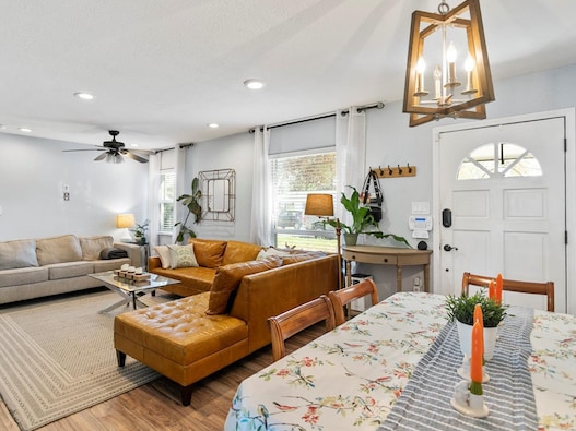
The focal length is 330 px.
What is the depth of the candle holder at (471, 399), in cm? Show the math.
Edges: (450, 402), (485, 402)
Real size ≈ 9.3 cm
Apparent size = 485 − 450 = 35 px
Distance from the camera = focal length × real size ÷ apparent size = 330 × 9.3 ÷ 35 = 87.7 cm
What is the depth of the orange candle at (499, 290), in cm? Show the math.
Edges: (499, 273), (499, 303)
Real size ≈ 12.8 cm
Apparent size = 303 − 273 = 30 px
Distance from the camera = focal length × real size ÷ apparent size = 330 × 12.8 ÷ 30 = 140.8 cm
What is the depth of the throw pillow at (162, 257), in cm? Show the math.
Edges: (160, 245), (163, 268)
Real size ≈ 33.8 cm
Apparent size = √((163 − 160)² + (268 − 245)²) = 23 px
Distance from the camera = focal length × real size ÷ apparent size = 330 × 33.8 ÷ 23 = 485.0 cm
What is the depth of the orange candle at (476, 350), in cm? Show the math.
Edges: (477, 305), (475, 382)
Real size ≈ 20.4 cm
Apparent size = √((477 − 475)² + (382 − 305)²) = 77 px
Distance from the camera = focal length × real size ÷ apparent size = 330 × 20.4 ÷ 77 = 87.4 cm
